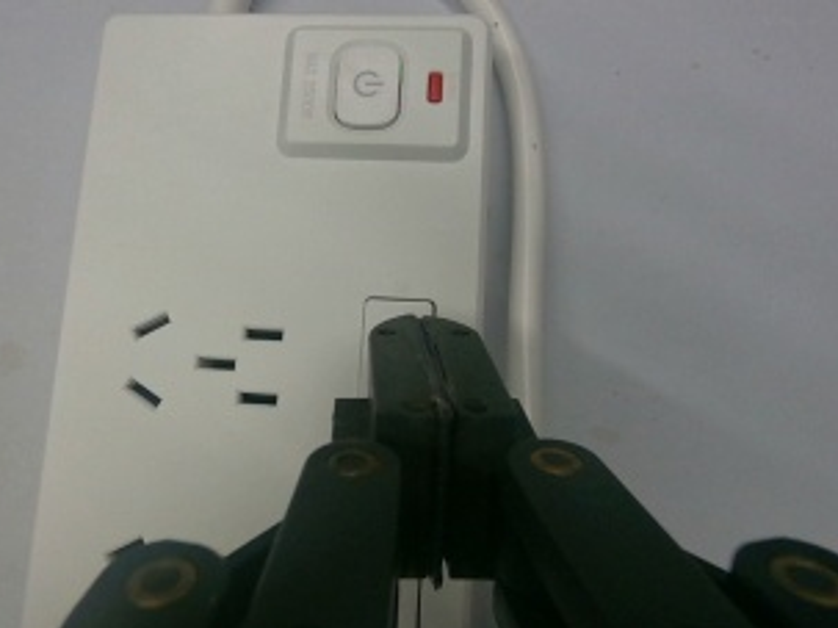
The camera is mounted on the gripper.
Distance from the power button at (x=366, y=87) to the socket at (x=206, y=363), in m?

0.065m

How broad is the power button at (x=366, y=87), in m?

0.014m

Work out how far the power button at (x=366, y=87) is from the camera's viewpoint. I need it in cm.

12.2cm

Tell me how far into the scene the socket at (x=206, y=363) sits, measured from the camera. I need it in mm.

119mm

